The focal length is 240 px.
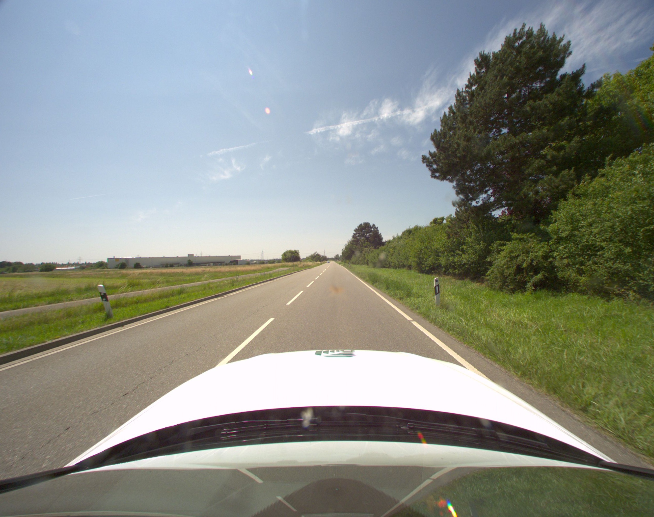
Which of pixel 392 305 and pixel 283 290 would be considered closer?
pixel 392 305

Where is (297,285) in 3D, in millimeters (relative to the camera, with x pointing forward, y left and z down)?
(16059, 2249, 1816)

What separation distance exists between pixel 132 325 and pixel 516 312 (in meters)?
10.3

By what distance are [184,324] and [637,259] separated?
11.4m

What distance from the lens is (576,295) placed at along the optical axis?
6930mm

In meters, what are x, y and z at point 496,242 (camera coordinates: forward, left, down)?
(10.43, -7.02, -0.60)

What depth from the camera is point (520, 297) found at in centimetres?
737

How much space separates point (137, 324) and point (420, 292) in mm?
9376

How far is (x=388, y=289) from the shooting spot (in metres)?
10.4

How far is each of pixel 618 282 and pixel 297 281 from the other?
16.0 metres

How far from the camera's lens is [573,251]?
25.8 feet

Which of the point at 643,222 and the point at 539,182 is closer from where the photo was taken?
the point at 643,222

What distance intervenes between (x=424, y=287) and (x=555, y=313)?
587 centimetres

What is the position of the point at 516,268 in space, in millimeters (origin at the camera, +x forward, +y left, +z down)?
(8936, -6742, 403)

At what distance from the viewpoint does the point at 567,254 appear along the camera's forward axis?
7.93m

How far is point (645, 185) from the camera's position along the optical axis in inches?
240

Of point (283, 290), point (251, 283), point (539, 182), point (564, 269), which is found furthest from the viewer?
point (251, 283)

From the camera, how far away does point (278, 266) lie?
68.9m

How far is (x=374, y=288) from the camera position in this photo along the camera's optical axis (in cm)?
1284

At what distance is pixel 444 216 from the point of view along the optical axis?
28.3 m

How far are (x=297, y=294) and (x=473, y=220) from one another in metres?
11.7

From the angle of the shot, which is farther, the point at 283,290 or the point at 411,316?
the point at 283,290

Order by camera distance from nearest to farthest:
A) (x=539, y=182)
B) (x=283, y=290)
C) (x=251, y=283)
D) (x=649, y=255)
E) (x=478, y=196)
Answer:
(x=649, y=255), (x=539, y=182), (x=283, y=290), (x=478, y=196), (x=251, y=283)
